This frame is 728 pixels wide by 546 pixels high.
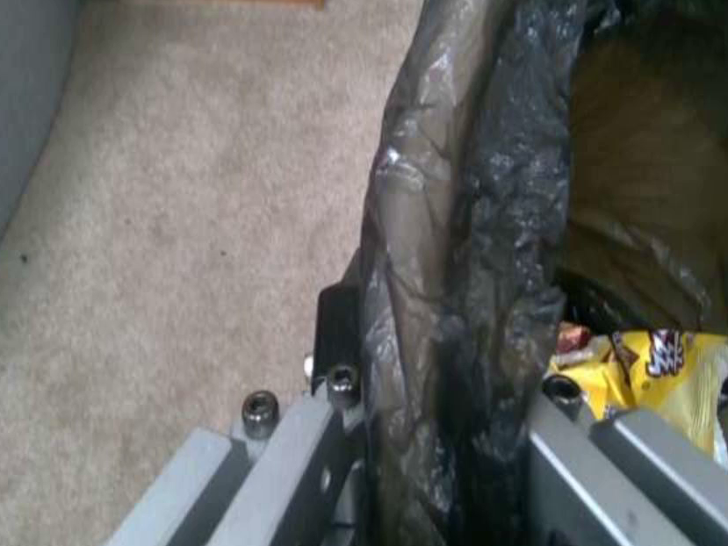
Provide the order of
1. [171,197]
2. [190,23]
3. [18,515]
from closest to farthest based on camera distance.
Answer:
[18,515] < [171,197] < [190,23]

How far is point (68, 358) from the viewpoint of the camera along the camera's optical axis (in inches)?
19.74

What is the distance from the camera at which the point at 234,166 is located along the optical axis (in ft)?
2.158

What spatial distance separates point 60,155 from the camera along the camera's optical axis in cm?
64.0

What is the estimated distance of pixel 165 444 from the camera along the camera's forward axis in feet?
1.544

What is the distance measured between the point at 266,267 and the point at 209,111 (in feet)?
0.871

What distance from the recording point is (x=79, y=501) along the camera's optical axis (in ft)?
1.439

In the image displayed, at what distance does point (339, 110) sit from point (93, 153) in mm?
397

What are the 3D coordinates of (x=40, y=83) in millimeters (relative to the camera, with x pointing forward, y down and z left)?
(595, -207, 472)

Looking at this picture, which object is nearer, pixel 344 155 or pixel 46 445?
pixel 46 445

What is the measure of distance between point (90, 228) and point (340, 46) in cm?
49.3

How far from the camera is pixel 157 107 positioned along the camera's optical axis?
701mm

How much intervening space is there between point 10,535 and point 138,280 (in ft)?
0.804

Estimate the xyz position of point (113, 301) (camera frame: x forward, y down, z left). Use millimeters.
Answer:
(543, 28, 326)

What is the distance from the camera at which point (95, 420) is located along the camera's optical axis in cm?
47.5

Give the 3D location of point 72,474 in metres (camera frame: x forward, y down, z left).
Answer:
(0.449, 0.164, 0.315)

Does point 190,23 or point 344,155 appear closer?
point 344,155

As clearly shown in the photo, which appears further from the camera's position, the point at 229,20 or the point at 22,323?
the point at 229,20

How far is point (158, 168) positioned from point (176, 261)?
141 millimetres

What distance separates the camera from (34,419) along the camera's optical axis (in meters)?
0.468

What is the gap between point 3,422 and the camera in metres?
0.463

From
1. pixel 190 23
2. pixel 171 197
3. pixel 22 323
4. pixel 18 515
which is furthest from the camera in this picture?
pixel 190 23

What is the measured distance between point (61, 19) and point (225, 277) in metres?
0.439
